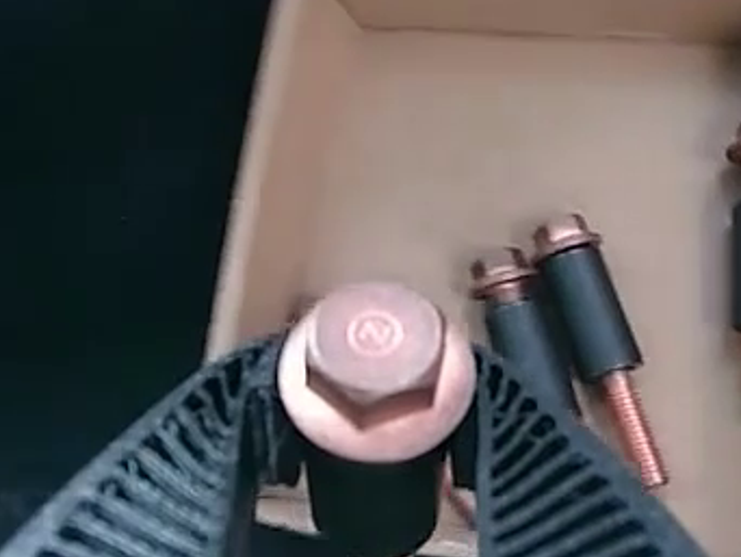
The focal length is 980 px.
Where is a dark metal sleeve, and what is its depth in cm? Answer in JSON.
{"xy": [579, 282], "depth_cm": 26.0}
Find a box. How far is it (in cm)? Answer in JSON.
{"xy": [449, 100], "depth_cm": 30.1}
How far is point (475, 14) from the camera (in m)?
0.292
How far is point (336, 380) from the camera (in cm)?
11.3
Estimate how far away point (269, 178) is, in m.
0.270
